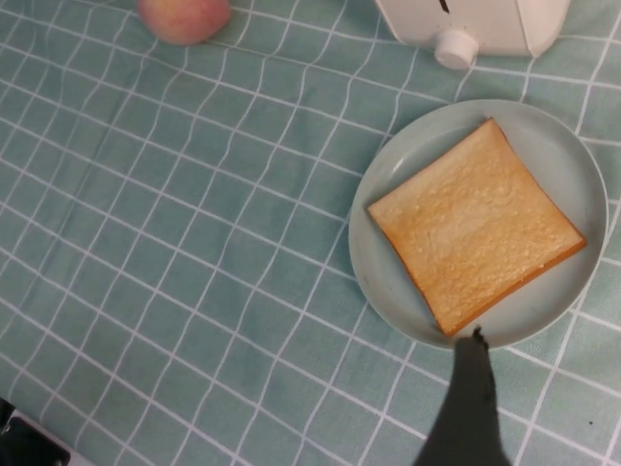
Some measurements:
Should someone behind the camera, looking the same way, grab the peach at (183, 9) with their right or left hand if they want to reach across their body? Right.
If the slice at (479, 230) rolls and bumps the peach at (183, 9), does the peach at (183, 9) get pushed right or left as the camera sees it? Left.
